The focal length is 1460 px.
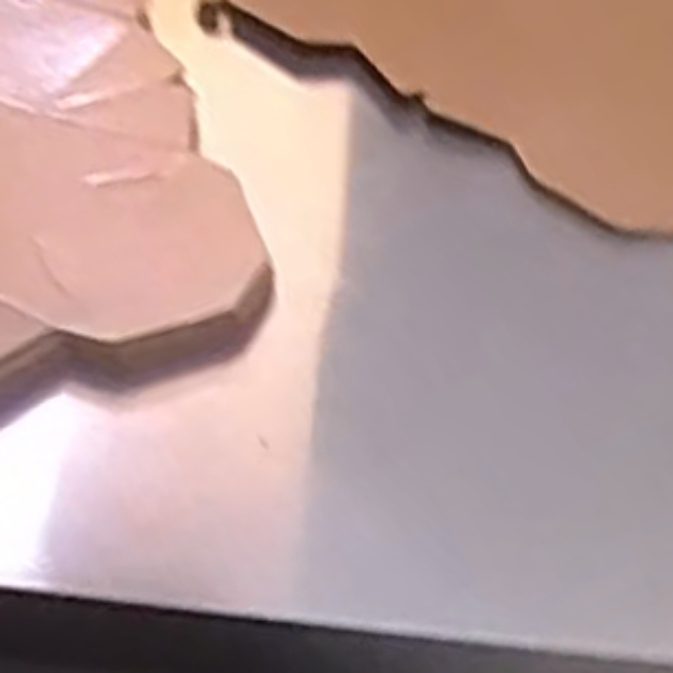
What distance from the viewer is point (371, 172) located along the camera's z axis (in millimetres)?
632

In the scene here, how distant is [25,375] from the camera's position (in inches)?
20.35

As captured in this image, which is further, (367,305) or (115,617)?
(367,305)

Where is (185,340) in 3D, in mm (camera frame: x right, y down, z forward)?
(-55, 2, 529)

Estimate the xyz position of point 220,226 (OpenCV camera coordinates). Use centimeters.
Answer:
(-4.4, -4.1, 55.1)

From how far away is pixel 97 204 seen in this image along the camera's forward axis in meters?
0.562

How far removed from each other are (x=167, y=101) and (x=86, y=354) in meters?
0.130

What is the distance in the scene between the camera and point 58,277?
537 mm

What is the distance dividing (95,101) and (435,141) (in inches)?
5.54

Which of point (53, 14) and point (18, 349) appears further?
point (53, 14)

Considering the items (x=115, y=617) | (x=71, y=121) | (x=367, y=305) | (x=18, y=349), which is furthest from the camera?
(x=367, y=305)

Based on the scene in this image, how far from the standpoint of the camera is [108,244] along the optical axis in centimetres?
54.8

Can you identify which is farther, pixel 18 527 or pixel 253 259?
pixel 253 259

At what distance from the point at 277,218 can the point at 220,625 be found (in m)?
0.226

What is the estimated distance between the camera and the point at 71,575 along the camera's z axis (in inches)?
18.57

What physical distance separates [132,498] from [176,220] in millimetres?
113

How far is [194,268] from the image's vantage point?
539 mm

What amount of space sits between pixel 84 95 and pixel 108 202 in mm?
62

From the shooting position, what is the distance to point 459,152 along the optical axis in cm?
61.8

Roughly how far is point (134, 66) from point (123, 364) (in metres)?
0.148

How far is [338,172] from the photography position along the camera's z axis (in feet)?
2.109

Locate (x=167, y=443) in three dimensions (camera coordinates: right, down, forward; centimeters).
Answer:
(-6.0, 3.8, 51.9)

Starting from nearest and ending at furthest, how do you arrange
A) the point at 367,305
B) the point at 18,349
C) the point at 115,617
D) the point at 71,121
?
the point at 115,617
the point at 18,349
the point at 71,121
the point at 367,305
